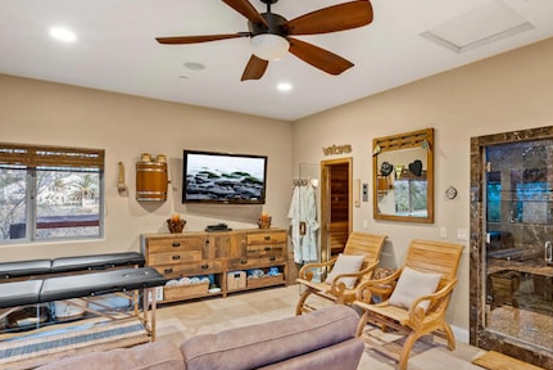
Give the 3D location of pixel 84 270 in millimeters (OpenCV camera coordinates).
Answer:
(-2162, 987, 4356)

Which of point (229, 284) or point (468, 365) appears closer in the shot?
point (468, 365)

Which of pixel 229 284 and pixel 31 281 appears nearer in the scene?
pixel 31 281

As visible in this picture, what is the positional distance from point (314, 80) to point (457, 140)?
5.90 ft

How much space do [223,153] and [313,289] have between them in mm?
2713

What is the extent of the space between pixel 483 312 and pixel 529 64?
243 centimetres

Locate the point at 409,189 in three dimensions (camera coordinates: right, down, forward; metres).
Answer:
(1.65, 0.06, 4.14)

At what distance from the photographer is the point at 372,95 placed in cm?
474

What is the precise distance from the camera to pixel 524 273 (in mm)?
3054

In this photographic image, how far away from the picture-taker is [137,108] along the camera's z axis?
535 centimetres

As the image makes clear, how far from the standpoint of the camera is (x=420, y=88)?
404 cm

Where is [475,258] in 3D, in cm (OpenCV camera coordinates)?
(203, 75, 333)

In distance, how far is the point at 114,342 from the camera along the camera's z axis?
347cm

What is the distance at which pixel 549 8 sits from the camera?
2407 mm

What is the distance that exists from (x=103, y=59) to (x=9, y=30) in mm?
750

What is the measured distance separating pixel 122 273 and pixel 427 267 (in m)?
3.21

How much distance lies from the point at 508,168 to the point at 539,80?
84cm

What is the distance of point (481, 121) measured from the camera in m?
3.36

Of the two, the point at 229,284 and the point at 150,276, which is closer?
the point at 150,276

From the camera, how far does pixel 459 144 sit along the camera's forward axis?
3563mm

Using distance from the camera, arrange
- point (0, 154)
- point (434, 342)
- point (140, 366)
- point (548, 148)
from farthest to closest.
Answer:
point (0, 154) → point (434, 342) → point (548, 148) → point (140, 366)

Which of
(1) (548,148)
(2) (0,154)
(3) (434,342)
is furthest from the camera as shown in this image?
(2) (0,154)

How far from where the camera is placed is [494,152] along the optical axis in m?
3.30
